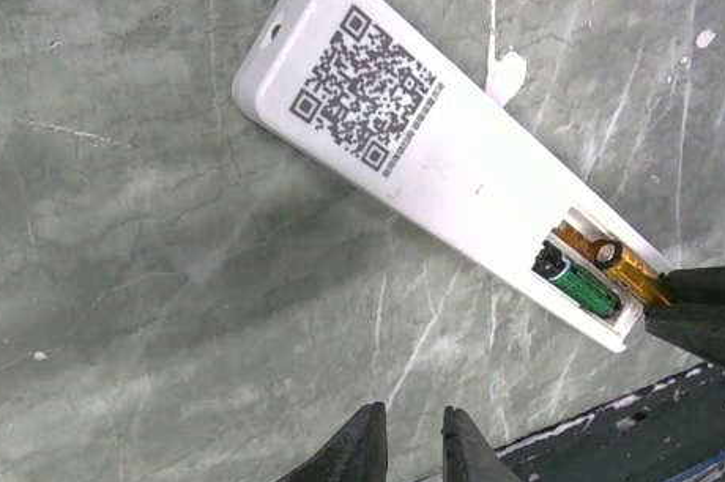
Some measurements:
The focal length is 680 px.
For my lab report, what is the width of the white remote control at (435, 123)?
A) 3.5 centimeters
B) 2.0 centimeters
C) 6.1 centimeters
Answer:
A
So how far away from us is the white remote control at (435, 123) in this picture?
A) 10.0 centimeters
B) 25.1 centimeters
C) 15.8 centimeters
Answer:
C
